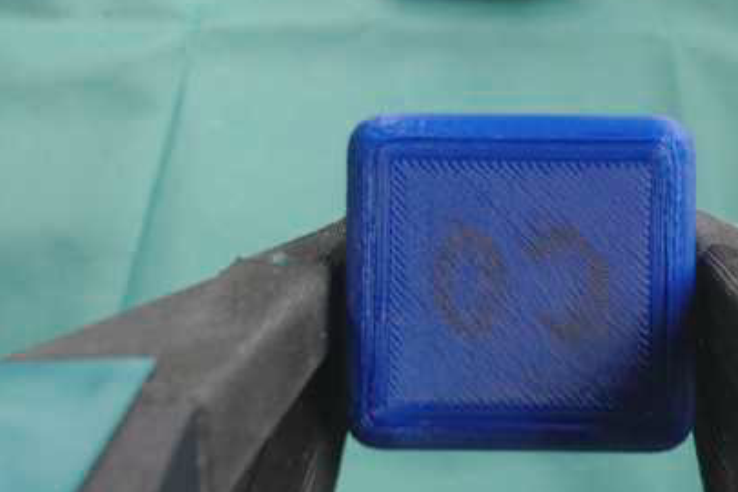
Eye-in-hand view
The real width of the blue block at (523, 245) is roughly 42 millimetres.
